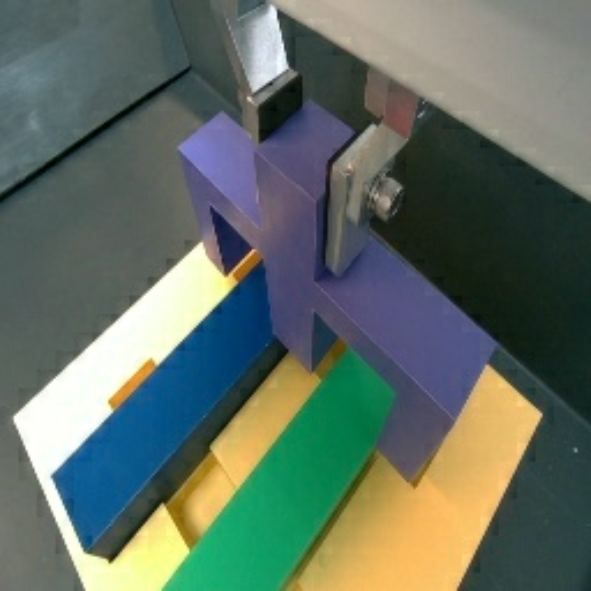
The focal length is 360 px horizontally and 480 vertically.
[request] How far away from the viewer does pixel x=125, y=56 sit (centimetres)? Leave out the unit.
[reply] 43.2
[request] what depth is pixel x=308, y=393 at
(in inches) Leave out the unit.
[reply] 8.8
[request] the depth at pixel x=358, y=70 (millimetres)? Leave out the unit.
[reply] 297
